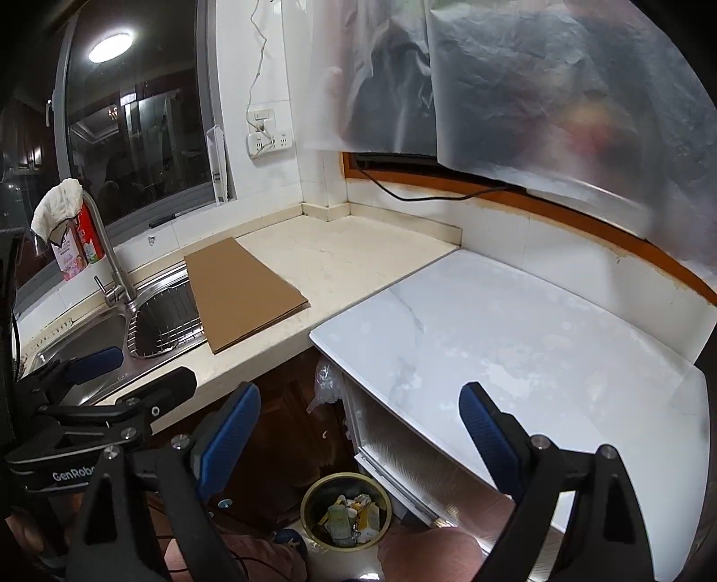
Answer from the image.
Estimate the distance between the camera and the point at (182, 270). No need to be exact. Spell it out. -> Sixty-three centimetres.
Estimate the distance between the camera and the point at (203, 299). No need to be exact. Spell it out. -> Forty-six centimetres.
Estimate the distance between the camera and the point at (364, 437). No need to be exact. Spell it out. -> Fifty-one centimetres.
Estimate the distance between the camera and the point at (398, 200). No need to be exact. Spell it out. -> Sixty-five centimetres.
